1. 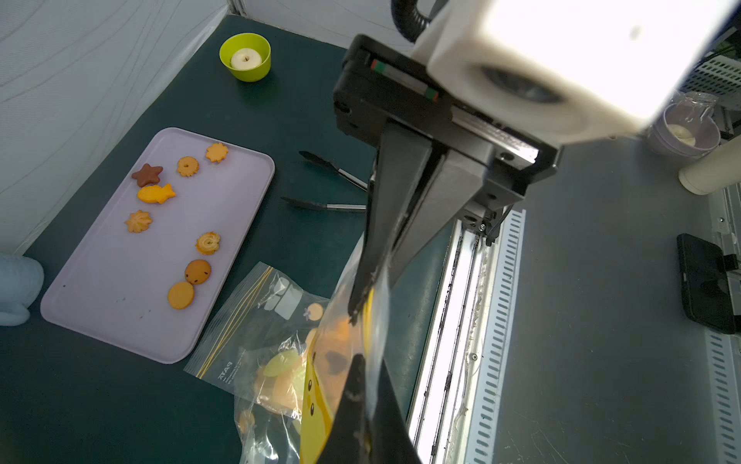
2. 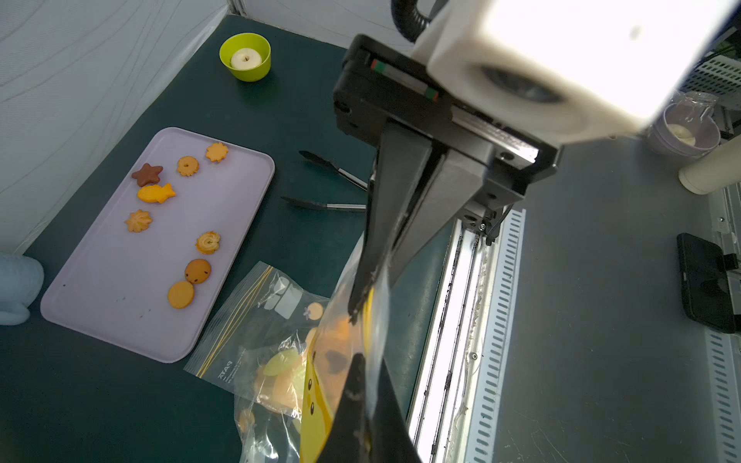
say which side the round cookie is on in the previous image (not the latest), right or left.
left

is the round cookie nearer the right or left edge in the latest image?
left

